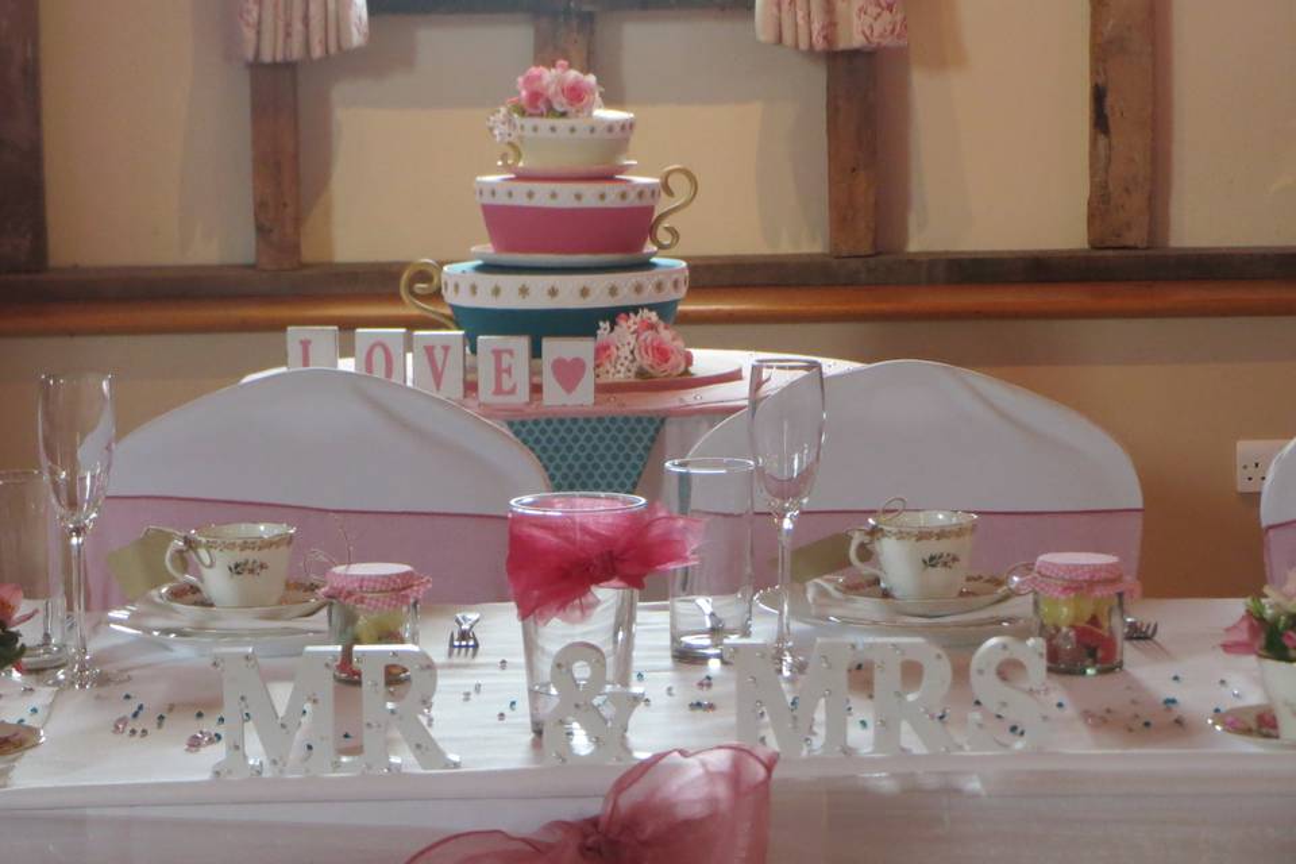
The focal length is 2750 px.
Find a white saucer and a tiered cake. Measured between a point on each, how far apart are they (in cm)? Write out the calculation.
White saucer: pixel (890, 605), depth ≈ 204.0 cm
Tiered cake: pixel (560, 223), depth ≈ 322.7 cm
Offset in the image plane ≈ 46.7 cm
Depth offset = 322.7 − 204.0 = 118.7 cm
Straight-line distance = √(offset in the image plane² + depth offset²) = √(46.7² + 118.7²) = 127.6 cm
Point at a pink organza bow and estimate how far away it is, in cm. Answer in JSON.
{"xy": [591, 556], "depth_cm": 175.3}
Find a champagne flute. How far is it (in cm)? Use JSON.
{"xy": [786, 463], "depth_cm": 191.4}
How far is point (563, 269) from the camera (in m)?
3.235
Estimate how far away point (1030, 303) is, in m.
4.325
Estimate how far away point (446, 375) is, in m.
3.112
